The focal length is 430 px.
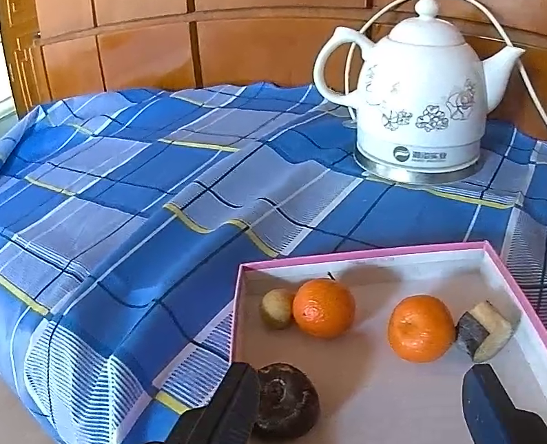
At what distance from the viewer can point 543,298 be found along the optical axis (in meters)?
0.259

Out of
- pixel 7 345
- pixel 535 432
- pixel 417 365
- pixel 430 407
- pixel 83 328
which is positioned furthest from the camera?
pixel 7 345

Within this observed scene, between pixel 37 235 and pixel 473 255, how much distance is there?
0.453 m

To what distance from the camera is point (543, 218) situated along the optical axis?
1.165 feet

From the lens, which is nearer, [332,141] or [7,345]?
[7,345]

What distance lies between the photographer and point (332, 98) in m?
0.478

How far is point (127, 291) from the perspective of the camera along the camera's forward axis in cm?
33.6

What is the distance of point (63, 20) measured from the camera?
104.0 centimetres

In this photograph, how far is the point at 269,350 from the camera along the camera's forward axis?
266 millimetres

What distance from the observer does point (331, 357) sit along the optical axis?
25.6 centimetres

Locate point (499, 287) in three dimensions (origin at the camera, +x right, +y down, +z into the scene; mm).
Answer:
(158, 45, 266)

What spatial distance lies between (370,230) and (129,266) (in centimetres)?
21.6

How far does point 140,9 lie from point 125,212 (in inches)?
24.55

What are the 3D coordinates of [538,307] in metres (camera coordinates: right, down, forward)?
(0.190, 0.060, 0.258)

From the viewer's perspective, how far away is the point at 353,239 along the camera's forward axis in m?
0.363

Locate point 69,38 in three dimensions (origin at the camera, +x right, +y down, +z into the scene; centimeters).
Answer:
(-61.6, -53.5, 105.4)

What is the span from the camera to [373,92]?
42.6cm

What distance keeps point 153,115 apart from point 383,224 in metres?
0.505

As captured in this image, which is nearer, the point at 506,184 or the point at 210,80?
the point at 506,184

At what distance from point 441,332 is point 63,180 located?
54.6cm

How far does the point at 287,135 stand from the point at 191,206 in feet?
0.568

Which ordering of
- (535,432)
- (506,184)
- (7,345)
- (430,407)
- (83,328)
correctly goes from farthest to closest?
(506,184) > (7,345) > (83,328) > (430,407) > (535,432)

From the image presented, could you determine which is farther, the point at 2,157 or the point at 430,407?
the point at 2,157
